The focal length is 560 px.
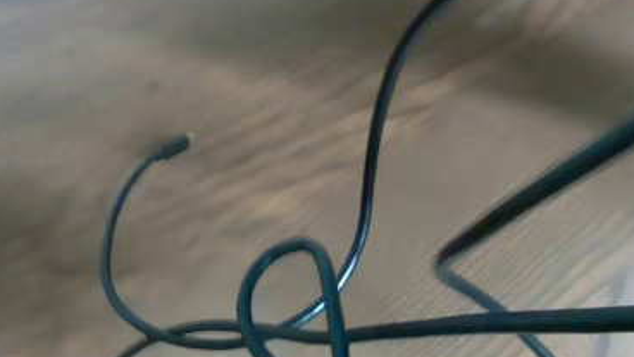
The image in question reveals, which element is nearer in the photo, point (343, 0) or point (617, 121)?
point (343, 0)

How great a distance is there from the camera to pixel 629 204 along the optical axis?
0.464 meters

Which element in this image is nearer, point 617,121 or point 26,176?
point 26,176

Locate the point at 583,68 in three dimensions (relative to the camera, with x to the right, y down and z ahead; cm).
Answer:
(23.6, -9.7, 52.4)

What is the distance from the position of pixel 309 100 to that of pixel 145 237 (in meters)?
0.156

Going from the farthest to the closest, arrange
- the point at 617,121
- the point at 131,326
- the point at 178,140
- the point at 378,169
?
the point at 617,121
the point at 378,169
the point at 178,140
the point at 131,326

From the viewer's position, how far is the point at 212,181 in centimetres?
35.6

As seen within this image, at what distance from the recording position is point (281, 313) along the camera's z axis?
0.331 m

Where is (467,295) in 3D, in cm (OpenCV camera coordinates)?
(10.0, 7.9, 37.7)

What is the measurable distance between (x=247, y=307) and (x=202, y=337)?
0.030 m

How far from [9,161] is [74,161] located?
0.122 feet

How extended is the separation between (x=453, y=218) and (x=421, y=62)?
0.135m

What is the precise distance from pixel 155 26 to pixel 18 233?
0.176 metres

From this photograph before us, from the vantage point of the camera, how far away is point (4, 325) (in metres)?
0.278

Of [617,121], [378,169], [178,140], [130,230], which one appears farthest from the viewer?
[617,121]

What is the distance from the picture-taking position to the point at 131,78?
372 millimetres

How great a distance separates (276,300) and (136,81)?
17.3 centimetres

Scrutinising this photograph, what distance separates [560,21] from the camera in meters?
0.544

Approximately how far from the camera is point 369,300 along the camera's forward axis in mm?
353

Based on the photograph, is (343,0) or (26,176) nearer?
(26,176)

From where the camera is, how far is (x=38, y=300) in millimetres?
290

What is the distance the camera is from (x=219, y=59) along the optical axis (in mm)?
401

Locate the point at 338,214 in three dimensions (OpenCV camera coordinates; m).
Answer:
(0.014, 0.024, 0.374)
